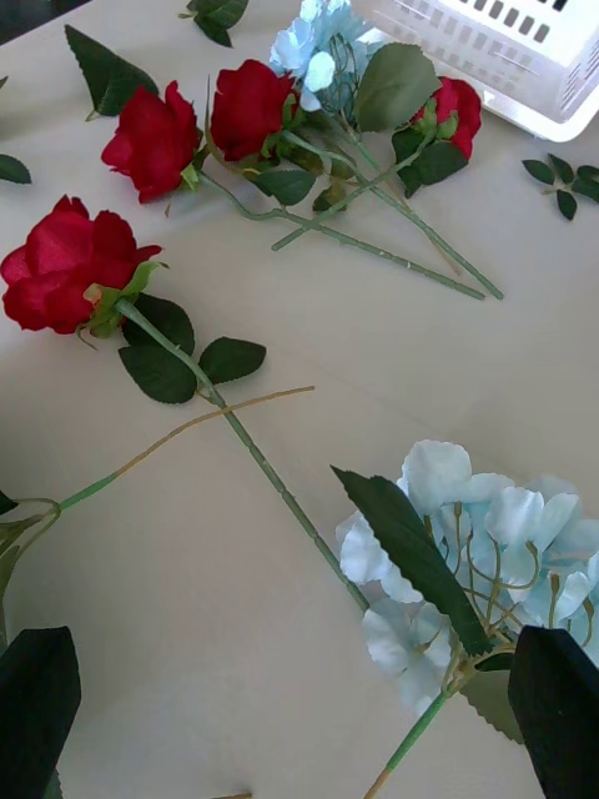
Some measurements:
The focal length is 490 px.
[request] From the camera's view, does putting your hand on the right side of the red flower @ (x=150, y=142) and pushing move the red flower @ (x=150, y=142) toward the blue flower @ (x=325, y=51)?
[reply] No.
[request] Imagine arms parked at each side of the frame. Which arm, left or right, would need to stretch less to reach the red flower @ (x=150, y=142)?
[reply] Left.
